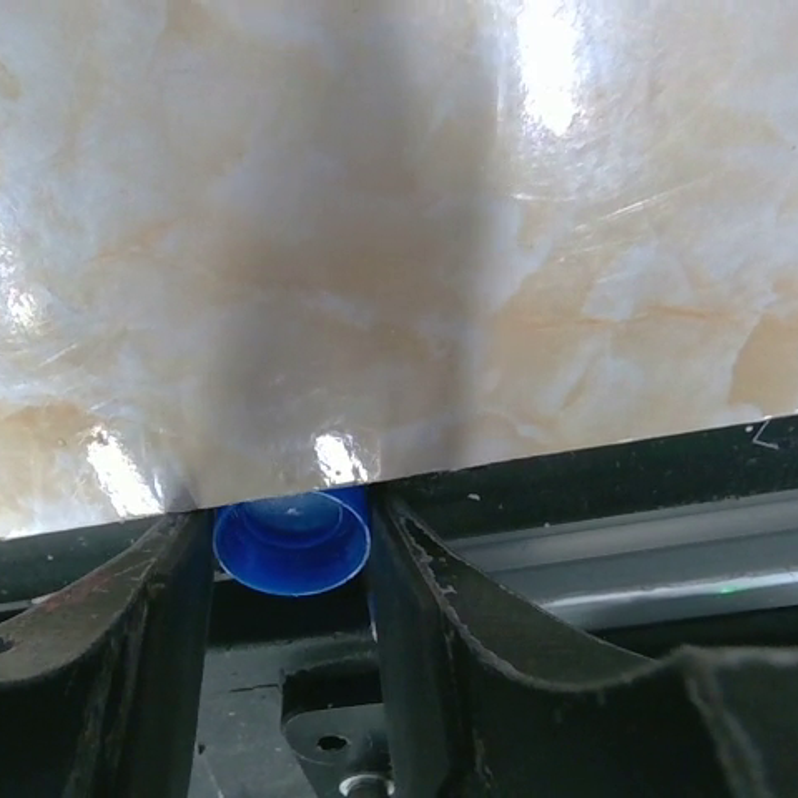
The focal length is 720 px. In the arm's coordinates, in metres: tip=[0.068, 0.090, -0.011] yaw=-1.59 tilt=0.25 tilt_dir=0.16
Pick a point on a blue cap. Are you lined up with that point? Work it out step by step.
Blue cap: pixel (291, 544)
Going straight down, the gripper lands at: (292, 502)
Error right in the image: about 0.000 m
Error up in the image: about -0.006 m
Image right, in the arm's axes = (cos(yaw), sin(yaw)) = (cos(-1.59), sin(-1.59)) = (-0.019, -1.000)
Image up, in the arm's axes = (-sin(yaw), cos(yaw)) = (1.000, -0.019)
Move = error right * image right + error up * image up = 0.000 * (-0.019, -1.000) + (-0.006) * (1.000, -0.019) = (-0.006, 0.000) m
Goal = tip + move = (0.068, 0.090) + (-0.006, 0.000) = (0.062, 0.090) m
Length of the move = sqrt((-0.006)^2 + 0.000^2) = 0.006 m
Lined up (within 0.02 m)? 0.006 < 0.02, so yes
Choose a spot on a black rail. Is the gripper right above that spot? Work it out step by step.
Black rail: pixel (687, 482)
Going straight down, the gripper lands at: (292, 502)
Error right in the image: about 0.078 m
Error up in the image: about 0.009 m
Image right, in the arm's axes = (cos(yaw), sin(yaw)) = (cos(-1.59), sin(-1.59)) = (-0.019, -1.000)
Image up, in the arm's axes = (-sin(yaw), cos(yaw)) = (1.000, -0.019)
Move = error right * image right + error up * image up = 0.078 * (-0.019, -1.000) + 0.009 * (1.000, -0.019) = (0.008, -0.078) m
Goal = tip + move = (0.068, 0.090) + (0.008, -0.078) = (0.076, 0.012) m
Length of the move = sqrt(0.008^2 + (-0.078)^2) = 0.078 m
Lined up (within 0.02 m)? 0.078 >= 0.02, so no
